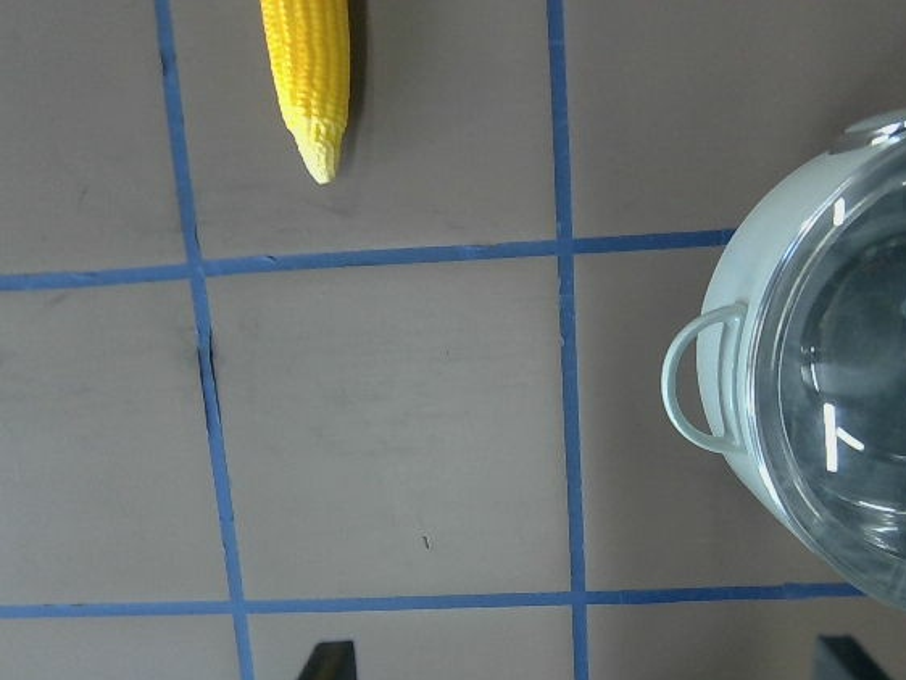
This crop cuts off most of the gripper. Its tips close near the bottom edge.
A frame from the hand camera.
[INFO] in-plane offset from the gripper's centerline to the pot located at [861, 332]: right 17.6 cm, then up 6.1 cm
[INFO] sideways and up-down end effector shift to the corn located at [307, 29]: left 13.2 cm, then up 23.0 cm
[INFO] the pot located at [861, 332] offset from the jaw tips along pointing direction: 25.9 cm
